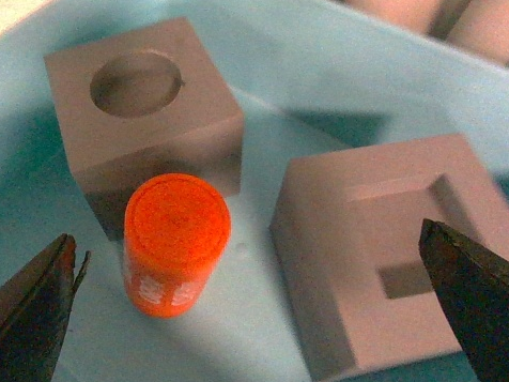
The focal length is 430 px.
how far left-right is the blue box at (304, 20) relative to the hand
A rough figure will do. Tell me briefly.
2 inches to the right to line up with the blue box at (304, 20).
The orange cylinder at (177, 243), relative to the gripper: left side or right side? Tell me briefly.
Left, judging by the image.
Tell me whether the jaws would still fall short of the blue box at (304, 20) once pushed 4 inches along their axis.
yes
Measure how far the orange cylinder at (177, 243) sits above or below the gripper's centerline in the wrist view. A rough figure will do. Tell me briefly.
Shift 2 inches down to line up.
At what distance from the camera does the orange cylinder at (177, 243) appear? A rough figure will do. Tell me briefly.
The depth is 7 inches.
